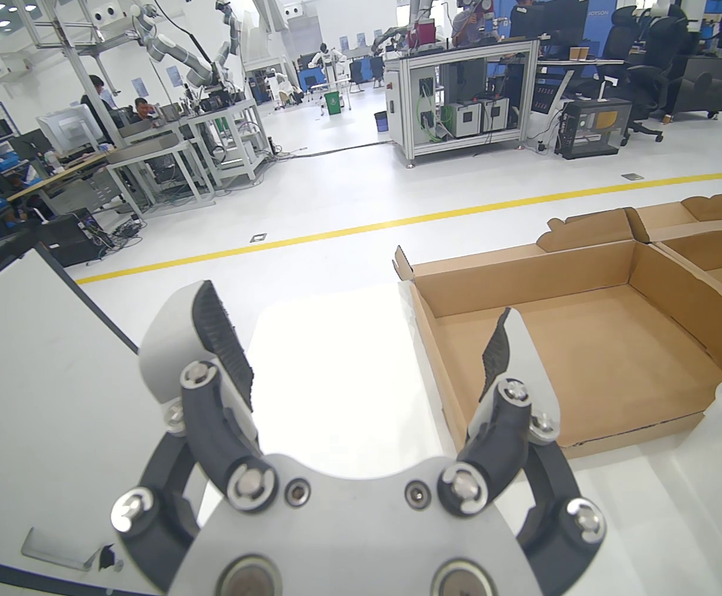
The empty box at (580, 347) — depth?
approx. 0.33 meters
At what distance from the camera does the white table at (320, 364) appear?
approx. 0.38 meters
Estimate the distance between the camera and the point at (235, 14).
approx. 3.14 meters
